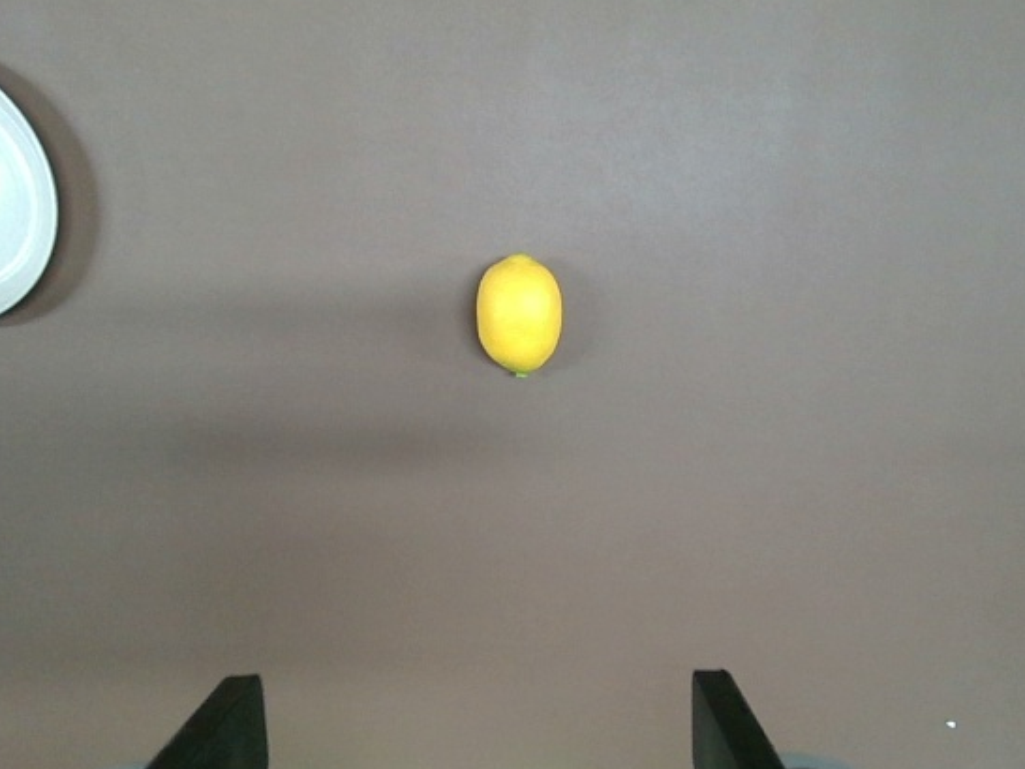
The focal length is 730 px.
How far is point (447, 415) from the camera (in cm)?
56.8
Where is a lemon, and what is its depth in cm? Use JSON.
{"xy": [517, 291], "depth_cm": 49.6}
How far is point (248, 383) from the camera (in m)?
0.561
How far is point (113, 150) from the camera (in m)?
0.520
